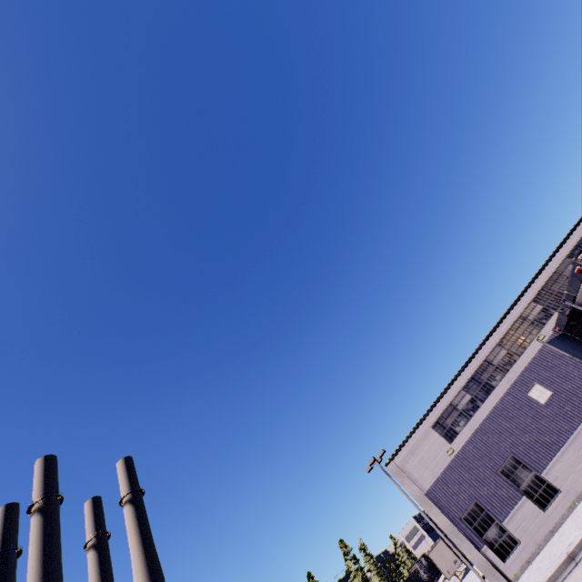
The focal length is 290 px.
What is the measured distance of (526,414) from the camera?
699 inches

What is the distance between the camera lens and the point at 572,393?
17047mm

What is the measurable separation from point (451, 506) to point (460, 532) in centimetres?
124

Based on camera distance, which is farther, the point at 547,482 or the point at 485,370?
the point at 485,370

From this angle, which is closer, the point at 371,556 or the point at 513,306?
the point at 513,306

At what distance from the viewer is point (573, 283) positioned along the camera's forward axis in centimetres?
380

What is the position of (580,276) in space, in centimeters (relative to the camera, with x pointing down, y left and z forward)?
(-17, -359, 360)

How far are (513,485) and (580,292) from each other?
63.4 ft

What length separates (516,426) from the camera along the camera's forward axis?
58.2ft

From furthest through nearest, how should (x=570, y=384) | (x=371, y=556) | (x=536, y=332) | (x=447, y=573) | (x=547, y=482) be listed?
(x=371, y=556)
(x=447, y=573)
(x=536, y=332)
(x=570, y=384)
(x=547, y=482)

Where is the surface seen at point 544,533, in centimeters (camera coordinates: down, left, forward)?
(1278, -1336, 1535)

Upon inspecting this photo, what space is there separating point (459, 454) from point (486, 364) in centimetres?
619

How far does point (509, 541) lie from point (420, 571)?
7657 cm

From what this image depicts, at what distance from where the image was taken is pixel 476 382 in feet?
65.3

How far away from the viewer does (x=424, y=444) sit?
1988cm

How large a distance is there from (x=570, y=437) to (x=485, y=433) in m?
4.06

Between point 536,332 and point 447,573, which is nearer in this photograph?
point 536,332

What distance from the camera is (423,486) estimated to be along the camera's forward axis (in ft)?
62.1

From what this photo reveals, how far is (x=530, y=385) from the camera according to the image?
1822 cm

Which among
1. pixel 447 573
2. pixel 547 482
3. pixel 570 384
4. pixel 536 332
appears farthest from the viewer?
pixel 447 573

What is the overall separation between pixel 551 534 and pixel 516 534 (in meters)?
1.55

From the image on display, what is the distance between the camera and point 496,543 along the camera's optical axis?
16.2 meters

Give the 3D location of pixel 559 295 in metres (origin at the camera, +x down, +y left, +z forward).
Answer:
(0.27, -18.02, 19.52)
